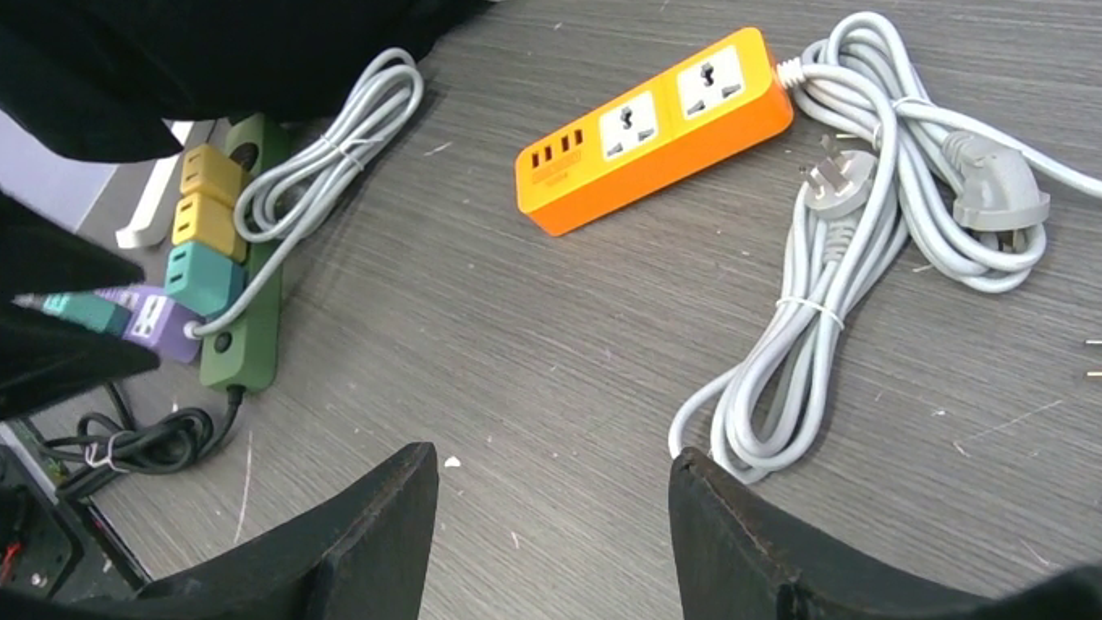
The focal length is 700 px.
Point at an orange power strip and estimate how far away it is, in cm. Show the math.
Location: (711, 106)
Endpoints: (518, 202), (776, 73)
Size in pixels = √((776 − 518)² + (202 − 73)²) = 288 px
Real size ≈ 15.7 cm
Depth = focal length × real size / size in pixels = 700 × 15.7 / 288 = 38.2 cm
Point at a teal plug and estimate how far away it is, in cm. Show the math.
Location: (206, 280)
Endpoints: (186, 306), (216, 252)
Size in pixels = √((216 − 186)² + (306 − 252)²) = 62 px
Real size ≈ 4.4 cm
Depth = focal length × real size / size in pixels = 700 × 4.4 / 62 = 49.7 cm
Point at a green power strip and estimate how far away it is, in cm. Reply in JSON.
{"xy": [235, 358], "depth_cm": 49.2}
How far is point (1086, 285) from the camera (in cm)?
29.7
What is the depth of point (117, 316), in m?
0.54
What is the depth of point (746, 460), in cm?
31.4
